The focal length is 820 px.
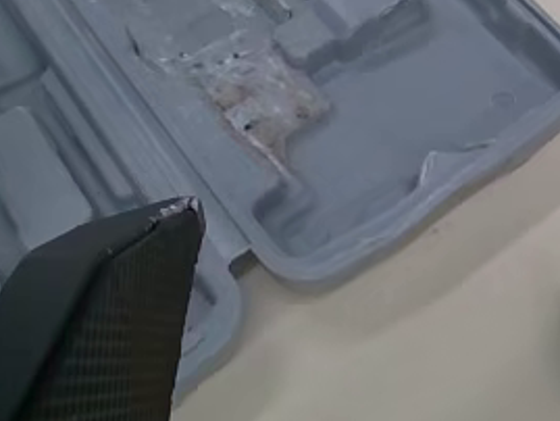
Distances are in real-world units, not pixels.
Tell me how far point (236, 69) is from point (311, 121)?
0.034 metres

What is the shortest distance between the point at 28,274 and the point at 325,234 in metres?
0.161

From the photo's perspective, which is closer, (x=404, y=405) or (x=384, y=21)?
(x=404, y=405)

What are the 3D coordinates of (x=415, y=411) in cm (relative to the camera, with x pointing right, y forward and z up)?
(3.7, 22.1, -5.3)

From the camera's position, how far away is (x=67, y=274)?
0.256 feet

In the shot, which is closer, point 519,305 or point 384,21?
point 519,305

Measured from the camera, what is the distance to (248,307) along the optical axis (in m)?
0.238

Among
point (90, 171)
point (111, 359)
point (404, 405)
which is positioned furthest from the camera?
point (90, 171)

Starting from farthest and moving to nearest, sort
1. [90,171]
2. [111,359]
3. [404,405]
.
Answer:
[90,171]
[404,405]
[111,359]

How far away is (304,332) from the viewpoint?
23.4 centimetres

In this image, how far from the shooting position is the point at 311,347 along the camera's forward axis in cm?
23.2

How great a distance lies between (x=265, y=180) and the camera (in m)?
0.241

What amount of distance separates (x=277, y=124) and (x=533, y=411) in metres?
0.114

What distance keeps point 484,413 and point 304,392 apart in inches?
1.90

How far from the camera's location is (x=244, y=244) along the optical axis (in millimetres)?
232

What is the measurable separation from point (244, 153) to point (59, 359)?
7.13 inches

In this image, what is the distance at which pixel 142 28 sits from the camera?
286 mm

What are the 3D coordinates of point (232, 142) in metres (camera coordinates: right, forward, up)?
(-0.013, 0.250, 0.021)

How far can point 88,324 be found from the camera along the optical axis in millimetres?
74

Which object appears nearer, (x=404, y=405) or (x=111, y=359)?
(x=111, y=359)

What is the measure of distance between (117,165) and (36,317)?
0.594ft

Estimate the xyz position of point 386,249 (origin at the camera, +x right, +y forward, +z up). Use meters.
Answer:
(0.032, 0.241, -0.011)

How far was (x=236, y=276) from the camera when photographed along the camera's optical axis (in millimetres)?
242
